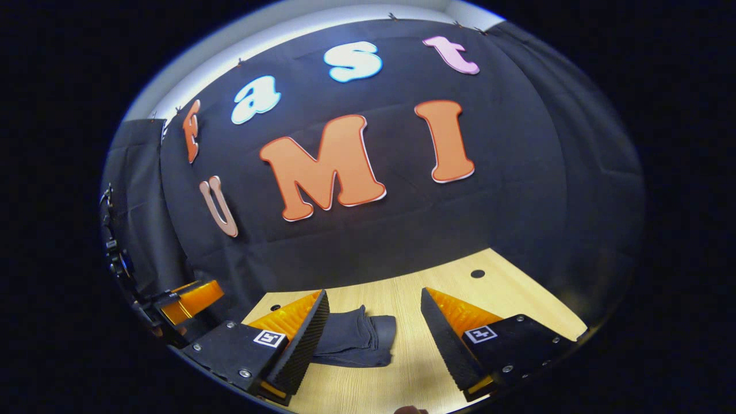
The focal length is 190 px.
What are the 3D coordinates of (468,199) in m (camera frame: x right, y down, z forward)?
(0.366, -0.052, 0.608)

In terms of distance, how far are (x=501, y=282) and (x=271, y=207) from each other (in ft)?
2.85

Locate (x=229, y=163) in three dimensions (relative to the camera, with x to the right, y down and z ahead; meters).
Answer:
(-0.553, -0.219, 0.553)

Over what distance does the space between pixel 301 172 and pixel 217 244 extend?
0.62 meters

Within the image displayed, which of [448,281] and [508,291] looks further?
[448,281]

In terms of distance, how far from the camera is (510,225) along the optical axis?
63.6 centimetres

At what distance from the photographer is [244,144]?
535 millimetres

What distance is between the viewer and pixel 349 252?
67.5cm

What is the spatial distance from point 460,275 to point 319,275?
1.850ft

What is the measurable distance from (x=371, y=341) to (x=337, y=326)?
16.7 centimetres

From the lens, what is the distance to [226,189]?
1.917 ft

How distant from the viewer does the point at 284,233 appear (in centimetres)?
64.7

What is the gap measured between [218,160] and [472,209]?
1.04 metres

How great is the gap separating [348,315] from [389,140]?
0.68 metres

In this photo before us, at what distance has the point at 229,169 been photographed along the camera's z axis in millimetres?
562

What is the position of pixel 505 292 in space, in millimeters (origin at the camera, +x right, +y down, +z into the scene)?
(429, 287, 405)

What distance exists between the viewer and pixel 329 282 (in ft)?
2.38

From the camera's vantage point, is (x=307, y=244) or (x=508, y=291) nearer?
(x=508, y=291)

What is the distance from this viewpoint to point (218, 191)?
0.57m

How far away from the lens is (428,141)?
548 mm

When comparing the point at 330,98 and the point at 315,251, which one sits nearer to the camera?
the point at 330,98
